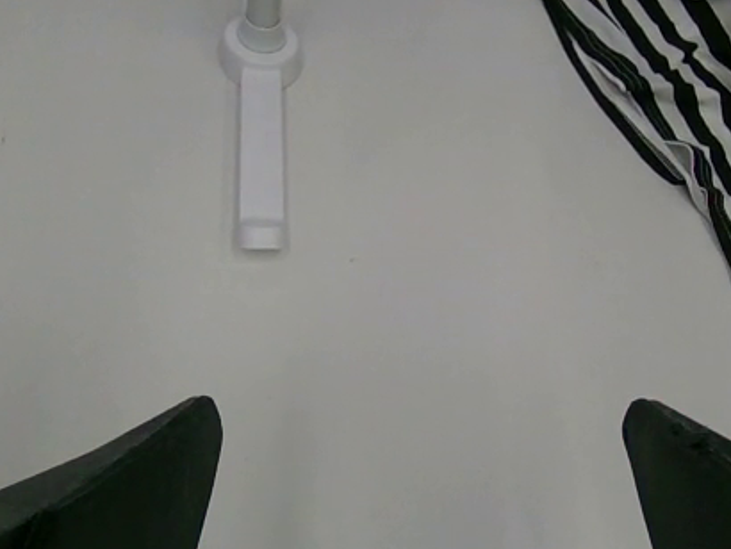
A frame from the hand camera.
Which object, the spot at (x=523, y=9) or the spot at (x=721, y=298), has more distance to the camera?
=> The spot at (x=523, y=9)
How far back from the lens is the spot at (x=526, y=27)? A rough figure will do.
=> Roughly 25 inches
How far does the camera sit from the spot at (x=591, y=410)? A rough figure will do.
=> Roughly 17 inches
Under 8.2 inches from the camera, the spot at (x=683, y=293)? Answer yes or no.
=> No
Give the depth of the spot at (x=380, y=213) relative to the camera. A rough figure will do.
=> Roughly 20 inches
How far into the scene is the spot at (x=132, y=196), counting from the camera? A rough figure will do.
=> Roughly 19 inches
